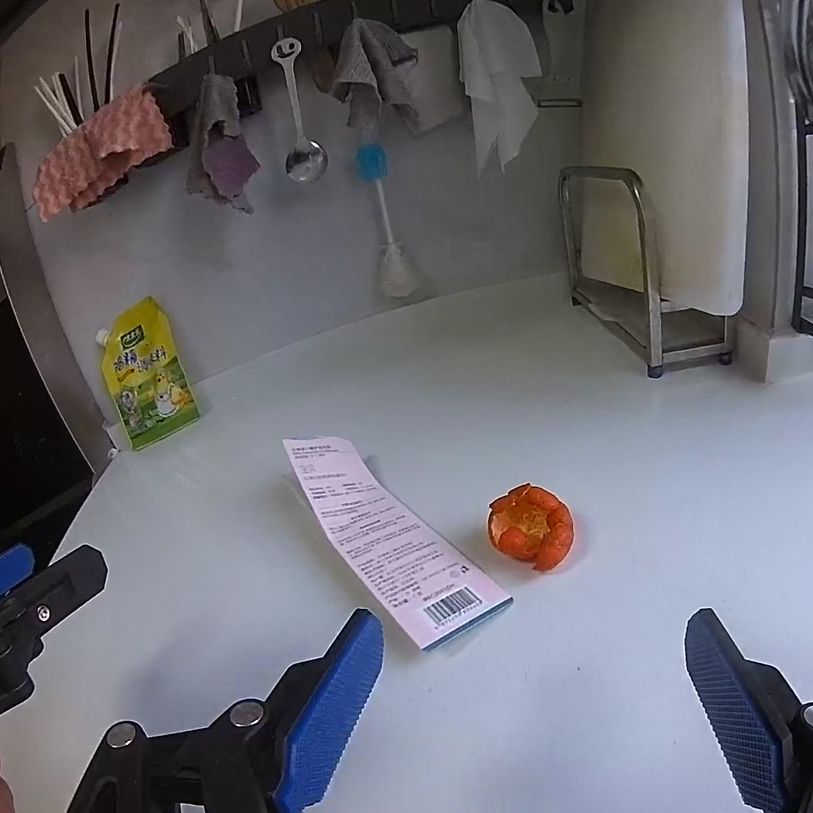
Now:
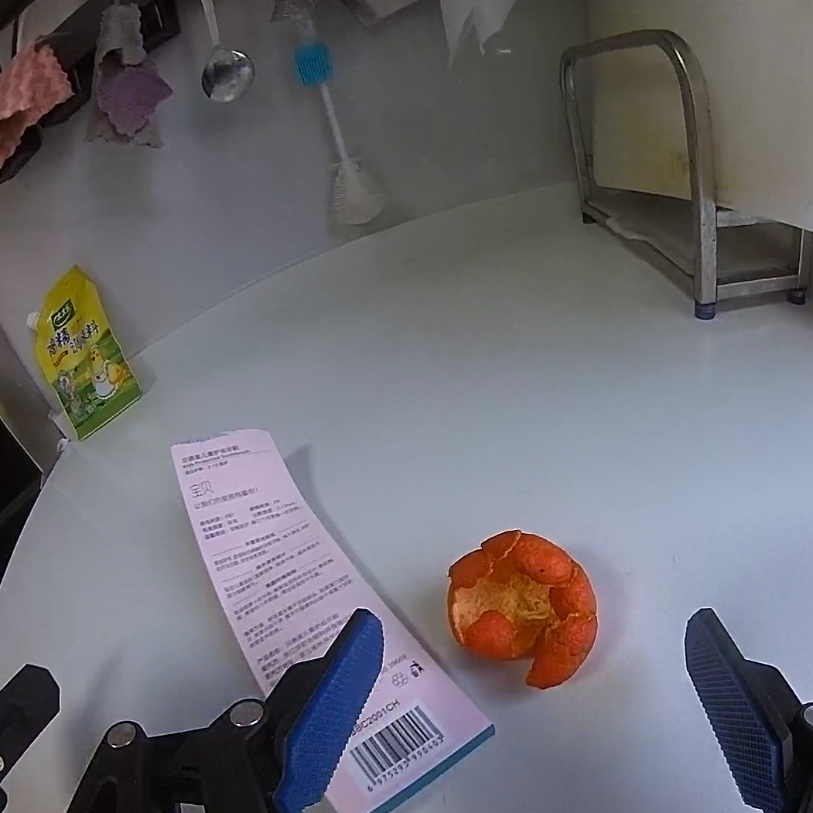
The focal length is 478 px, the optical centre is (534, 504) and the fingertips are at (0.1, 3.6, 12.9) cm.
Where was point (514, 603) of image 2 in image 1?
[527, 522]
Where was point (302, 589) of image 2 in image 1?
[387, 531]
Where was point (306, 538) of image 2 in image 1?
[384, 504]
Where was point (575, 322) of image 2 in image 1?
[564, 380]
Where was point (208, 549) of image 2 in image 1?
[316, 505]
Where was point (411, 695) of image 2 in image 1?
[462, 582]
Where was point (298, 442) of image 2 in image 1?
[369, 450]
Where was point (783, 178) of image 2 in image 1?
[700, 276]
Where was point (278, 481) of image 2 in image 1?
[360, 471]
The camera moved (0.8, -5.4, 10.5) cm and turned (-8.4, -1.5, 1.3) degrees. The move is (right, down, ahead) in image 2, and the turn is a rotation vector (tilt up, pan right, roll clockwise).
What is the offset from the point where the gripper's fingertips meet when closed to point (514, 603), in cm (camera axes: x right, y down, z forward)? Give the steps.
Match in image 1: (527, 522)
Lens distortion: small
Without the rotation = (527, 522) rotated by (8.4, 1.5, -1.3) degrees = (539, 452)
Disparity in y = 452 − 603 = -151 px
Pixels from centre = 452 − 504 = -52 px
Depth = (focal length × move down − pixels from centre × move ahead) / disparity = (478 × (-5.4) − (-52) × 10.5) / (-151) = (-2581.2 − (-546)) / (-151) = -2035.2 / (-151) = 13.5 cm
Right of the camera = (x − centre x) × depth / focal length = (514 − 534) × 13.5 / 478 = -0.6 cm
Down from the camera = (y − centre y) × depth / focal length = (603 − 504) × 13.5 / 478 = 2.8 cm
Offset = (right, down, depth) − fingertips = (-0.6, 2.8, 13.5) − (0.1, 3.6, 12.9) = (-0.7, -0.8, 0.6) cm
Would closing now pinch that exact spot? maybe
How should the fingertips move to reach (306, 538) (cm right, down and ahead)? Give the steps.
Match in image 1: (384, 504)
Lens distortion: noticeable, but triangulation still works here
Without the rotation = (384, 504) rotated by (8.4, 1.5, -1.3) degrees = (395, 437)
Disparity in y = 437 − 538 = -101 px
Pixels from centre = 437 − 504 = -67 px
Depth = (focal length × move down − pixels from centre × move ahead) / disparity = (478 × (-5.4) − (-67) × 10.5) / (-101) = (-2581.2 − (-703.5)) / (-101) = -1877.7 / (-101) = 18.6 cm
Right of the camera ≈ -9.7 cm
Down from the camera ≈ 1.4 cm
Offset = (right, down, depth) − fingertips = (-9.7, 1.4, 18.6) − (0.1, 3.6, 12.9) = (-9.8, -2.2, 5.7) cm
Would closing now pinch that exact spot? no
